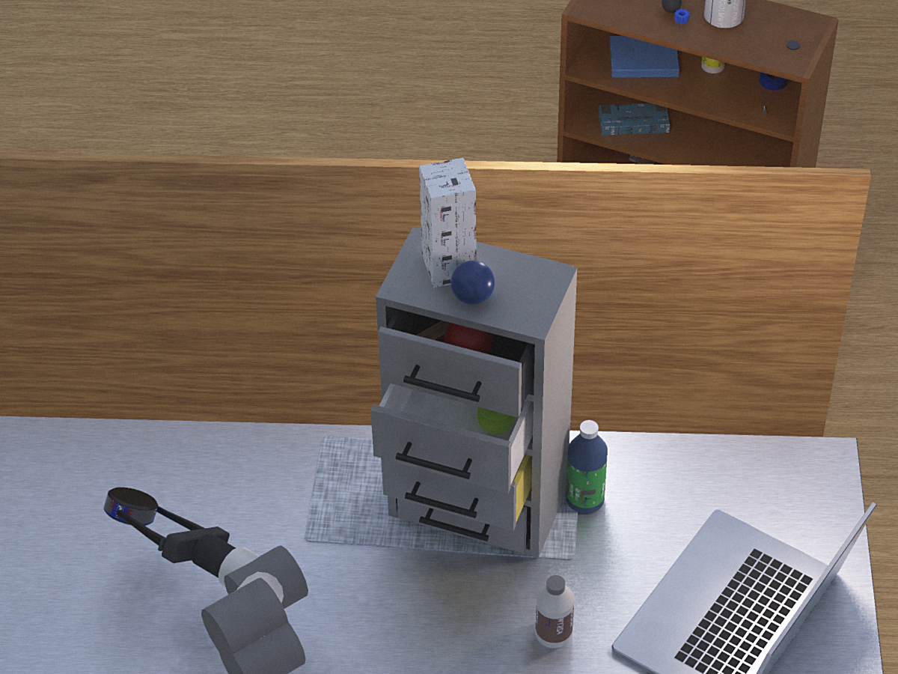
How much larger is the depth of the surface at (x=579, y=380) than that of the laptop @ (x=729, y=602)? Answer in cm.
About 66 centimeters.
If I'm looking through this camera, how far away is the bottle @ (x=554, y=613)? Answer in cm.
About 330 centimeters.
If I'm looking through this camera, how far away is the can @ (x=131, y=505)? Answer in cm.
About 338 centimeters.
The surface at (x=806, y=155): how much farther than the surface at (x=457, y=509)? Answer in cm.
About 99 centimeters.
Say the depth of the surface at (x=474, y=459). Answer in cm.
About 320 centimeters.
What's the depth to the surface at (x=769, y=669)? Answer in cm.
About 328 centimeters.
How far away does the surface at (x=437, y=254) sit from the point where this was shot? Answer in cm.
About 311 centimeters.
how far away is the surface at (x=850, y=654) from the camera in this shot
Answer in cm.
About 335 centimeters.
